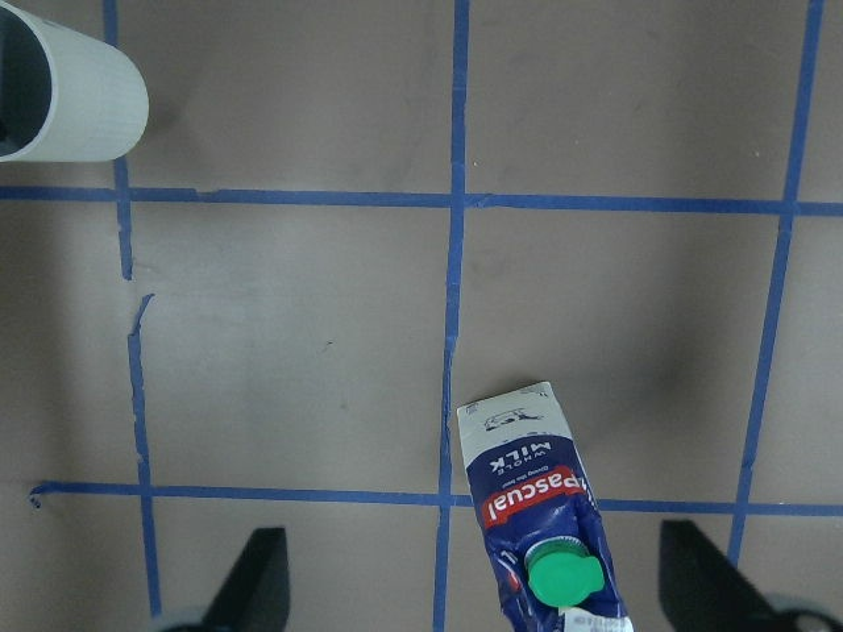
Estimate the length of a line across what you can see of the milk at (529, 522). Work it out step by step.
True span ~ 5.8 cm
Edges: (483, 536), (595, 504)
Apparent span = sqrt((595 - 483)**2 + (536 - 504)**2) = 116 px
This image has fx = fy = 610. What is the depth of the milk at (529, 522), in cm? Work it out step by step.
Depth = focal length * true span / apparent span = 610 * 5.8 / 116 = 30.5 cm
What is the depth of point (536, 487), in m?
0.312
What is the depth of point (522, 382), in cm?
46.9
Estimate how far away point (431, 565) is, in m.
0.508
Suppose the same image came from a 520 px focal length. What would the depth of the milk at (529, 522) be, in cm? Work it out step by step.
Depth = focal length * true span / apparent span = 520 * 5.8 / 116 = 26.0 cm
